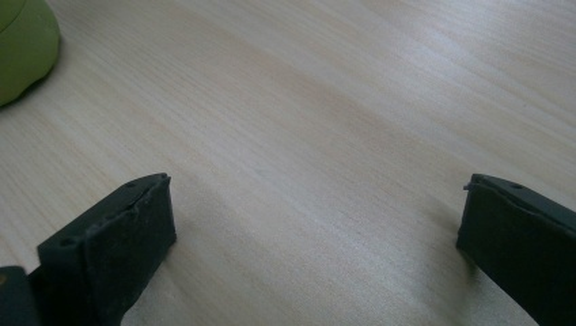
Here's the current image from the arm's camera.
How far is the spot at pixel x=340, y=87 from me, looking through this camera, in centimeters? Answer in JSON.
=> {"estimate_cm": 12.4}
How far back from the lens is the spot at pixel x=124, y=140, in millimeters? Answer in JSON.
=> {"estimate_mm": 112}
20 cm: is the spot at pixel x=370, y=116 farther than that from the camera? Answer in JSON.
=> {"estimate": false}
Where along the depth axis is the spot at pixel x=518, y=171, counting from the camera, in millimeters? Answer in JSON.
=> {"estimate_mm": 107}
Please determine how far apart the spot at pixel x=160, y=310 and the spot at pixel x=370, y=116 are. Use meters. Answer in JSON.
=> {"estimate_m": 0.099}
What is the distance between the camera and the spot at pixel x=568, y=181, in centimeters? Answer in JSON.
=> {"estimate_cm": 10.5}
